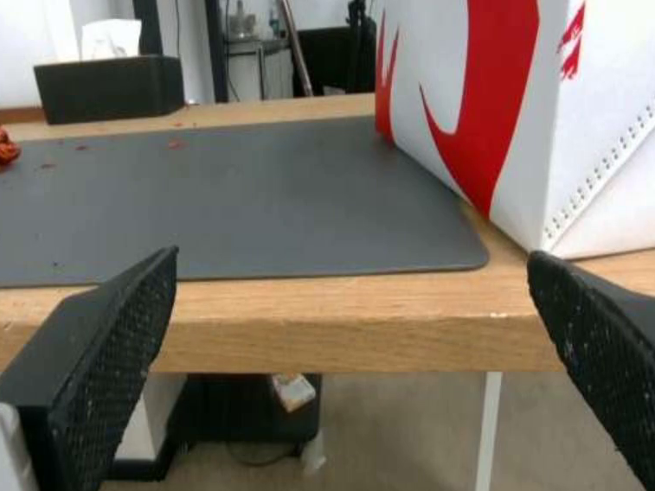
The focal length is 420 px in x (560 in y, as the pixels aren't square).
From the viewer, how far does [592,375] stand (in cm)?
9.6

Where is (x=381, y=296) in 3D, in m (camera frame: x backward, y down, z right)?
(-0.191, 0.018, 0.024)

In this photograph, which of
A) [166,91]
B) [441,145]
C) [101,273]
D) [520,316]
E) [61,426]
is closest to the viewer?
[61,426]

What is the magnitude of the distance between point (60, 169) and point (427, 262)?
402 mm

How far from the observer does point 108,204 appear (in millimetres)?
329

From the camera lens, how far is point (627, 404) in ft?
0.278

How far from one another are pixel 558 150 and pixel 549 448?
1181mm

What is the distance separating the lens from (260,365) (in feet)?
0.613

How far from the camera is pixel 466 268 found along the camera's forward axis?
8.15 inches

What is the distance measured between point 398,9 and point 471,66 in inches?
4.43

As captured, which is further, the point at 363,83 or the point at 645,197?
the point at 363,83

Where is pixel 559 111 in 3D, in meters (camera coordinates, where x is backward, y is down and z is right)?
(-0.181, -0.043, 0.099)

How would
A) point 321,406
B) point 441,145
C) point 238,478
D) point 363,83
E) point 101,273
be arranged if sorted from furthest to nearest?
point 363,83
point 321,406
point 238,478
point 441,145
point 101,273

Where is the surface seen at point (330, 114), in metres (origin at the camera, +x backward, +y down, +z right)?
(-0.635, -0.149, 0.006)

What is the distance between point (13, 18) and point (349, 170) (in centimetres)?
77.8

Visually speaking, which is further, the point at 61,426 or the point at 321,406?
the point at 321,406

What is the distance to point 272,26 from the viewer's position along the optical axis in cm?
254.9

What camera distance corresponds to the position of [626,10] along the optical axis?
17.3cm

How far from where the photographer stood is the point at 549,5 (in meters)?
0.180

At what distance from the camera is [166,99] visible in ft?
2.450

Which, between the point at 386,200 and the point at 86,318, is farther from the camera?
the point at 386,200

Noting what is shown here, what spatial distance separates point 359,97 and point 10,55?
2.216 feet

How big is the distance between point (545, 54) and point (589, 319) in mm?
121
